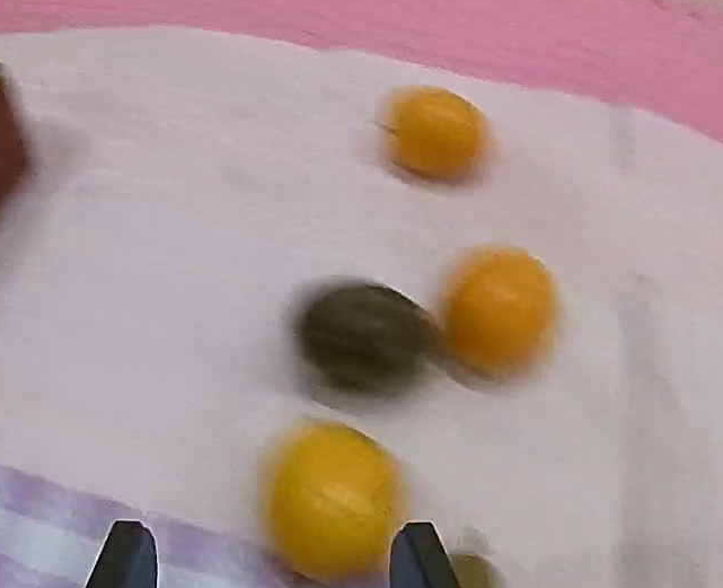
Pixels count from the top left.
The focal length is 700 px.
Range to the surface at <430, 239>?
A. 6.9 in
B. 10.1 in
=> B. 10.1 in
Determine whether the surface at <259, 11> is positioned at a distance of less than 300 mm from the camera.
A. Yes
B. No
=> B. No
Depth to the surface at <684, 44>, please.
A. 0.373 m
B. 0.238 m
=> A. 0.373 m
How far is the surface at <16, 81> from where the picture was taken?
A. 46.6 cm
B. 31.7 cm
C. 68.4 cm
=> B. 31.7 cm
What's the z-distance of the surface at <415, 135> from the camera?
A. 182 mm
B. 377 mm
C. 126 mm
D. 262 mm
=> D. 262 mm
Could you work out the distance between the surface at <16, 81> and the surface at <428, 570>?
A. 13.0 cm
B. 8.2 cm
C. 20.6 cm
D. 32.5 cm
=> D. 32.5 cm
